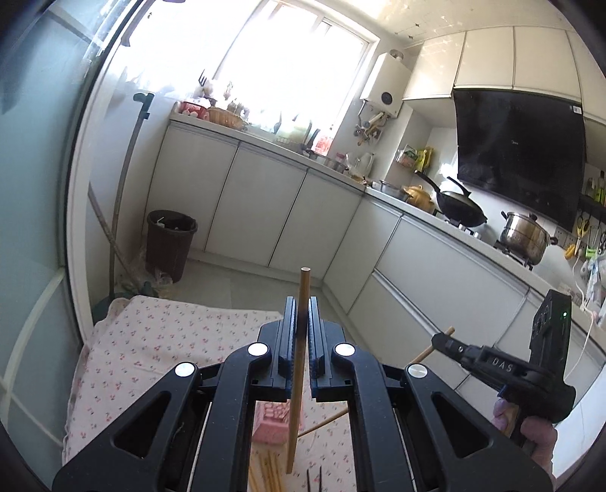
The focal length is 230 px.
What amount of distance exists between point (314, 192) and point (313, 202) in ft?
0.19

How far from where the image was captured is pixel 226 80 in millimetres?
1381

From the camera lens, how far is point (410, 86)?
1.37 m

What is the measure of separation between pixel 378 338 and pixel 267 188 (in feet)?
3.14

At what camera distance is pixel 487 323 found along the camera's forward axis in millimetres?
574

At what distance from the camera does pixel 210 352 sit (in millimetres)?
484

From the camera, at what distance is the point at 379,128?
1.75 m

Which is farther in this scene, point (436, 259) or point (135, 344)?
point (436, 259)

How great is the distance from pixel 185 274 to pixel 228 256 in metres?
0.29

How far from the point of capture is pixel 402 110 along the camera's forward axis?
5.218 feet

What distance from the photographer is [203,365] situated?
1.448 ft

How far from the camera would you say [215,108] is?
1.05 meters

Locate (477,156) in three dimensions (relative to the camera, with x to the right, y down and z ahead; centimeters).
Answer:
(108.5, -56.2, 106.6)

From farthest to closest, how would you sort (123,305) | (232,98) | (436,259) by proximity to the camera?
(232,98)
(436,259)
(123,305)

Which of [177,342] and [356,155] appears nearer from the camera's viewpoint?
[177,342]

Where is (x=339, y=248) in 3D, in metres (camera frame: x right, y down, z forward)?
(0.243, 0.008, 1.513)

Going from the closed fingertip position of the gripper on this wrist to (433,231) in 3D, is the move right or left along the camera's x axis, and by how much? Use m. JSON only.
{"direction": "right", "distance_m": 0.563}

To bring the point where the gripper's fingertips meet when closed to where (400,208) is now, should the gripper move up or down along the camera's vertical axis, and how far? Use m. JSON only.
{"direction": "up", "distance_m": 0.228}

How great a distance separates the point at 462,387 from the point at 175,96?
5.612 ft

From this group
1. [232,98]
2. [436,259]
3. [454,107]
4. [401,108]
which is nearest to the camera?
[436,259]

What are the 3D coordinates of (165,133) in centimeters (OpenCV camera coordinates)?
(-68.8, -57.4, 92.6)

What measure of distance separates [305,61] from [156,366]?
2.12 metres

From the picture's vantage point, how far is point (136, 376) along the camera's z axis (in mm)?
328

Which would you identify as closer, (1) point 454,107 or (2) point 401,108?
(1) point 454,107

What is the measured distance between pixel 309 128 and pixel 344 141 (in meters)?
0.39

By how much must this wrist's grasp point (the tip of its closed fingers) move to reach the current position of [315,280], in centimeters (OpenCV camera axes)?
(9.0, 19.0, 147.1)

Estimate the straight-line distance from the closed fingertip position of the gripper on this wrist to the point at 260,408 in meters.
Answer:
0.32
